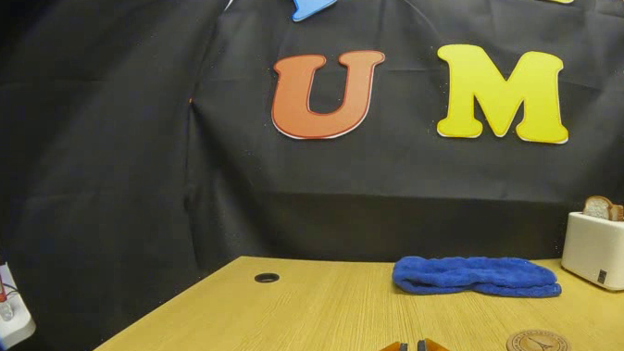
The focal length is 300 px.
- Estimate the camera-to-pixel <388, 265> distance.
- Roughly 63.6 centimetres.
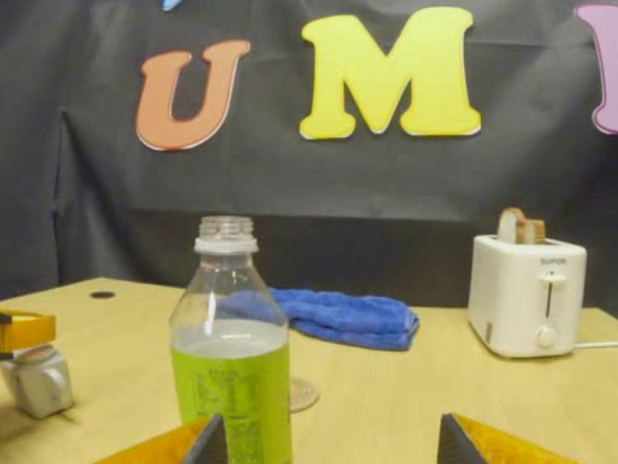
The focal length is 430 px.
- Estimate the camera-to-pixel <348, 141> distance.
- Roughly 79.2 centimetres.
